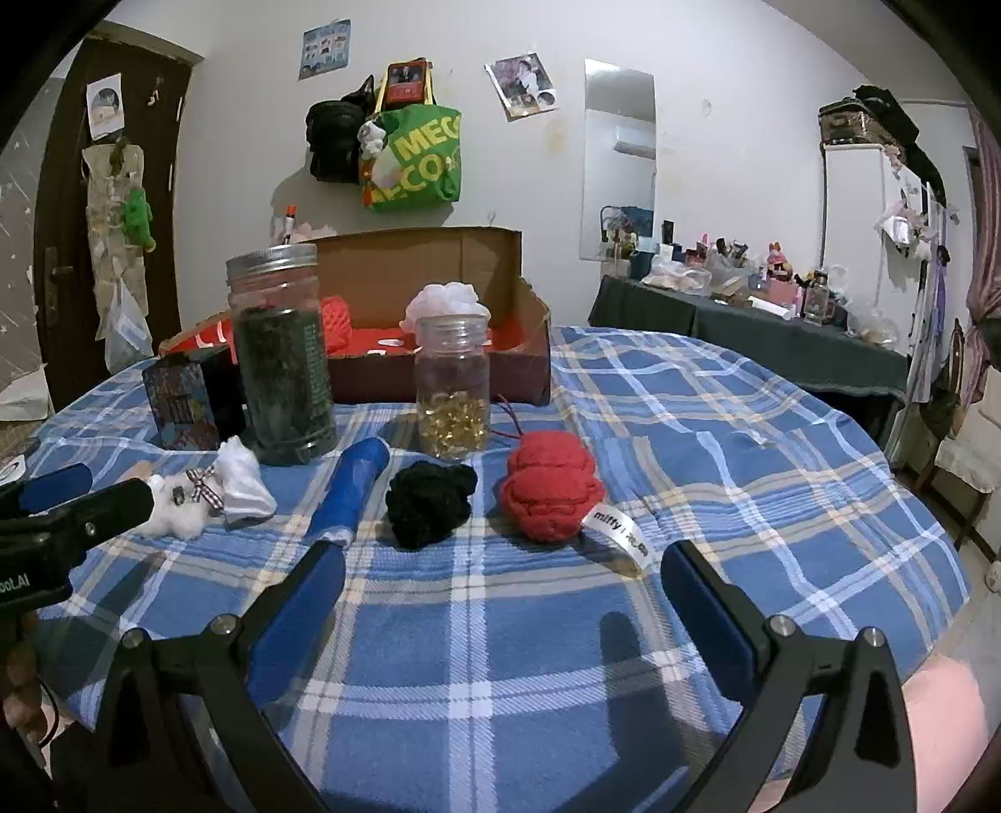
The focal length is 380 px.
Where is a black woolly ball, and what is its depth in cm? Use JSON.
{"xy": [429, 501], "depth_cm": 14.5}
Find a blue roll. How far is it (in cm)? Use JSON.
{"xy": [351, 488], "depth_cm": 16.9}
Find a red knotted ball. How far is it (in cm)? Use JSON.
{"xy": [551, 491], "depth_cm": 15.4}
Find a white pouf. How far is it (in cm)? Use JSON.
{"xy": [445, 304], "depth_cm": 38.3}
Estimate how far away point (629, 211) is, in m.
1.207
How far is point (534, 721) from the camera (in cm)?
8.8
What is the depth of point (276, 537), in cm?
15.2
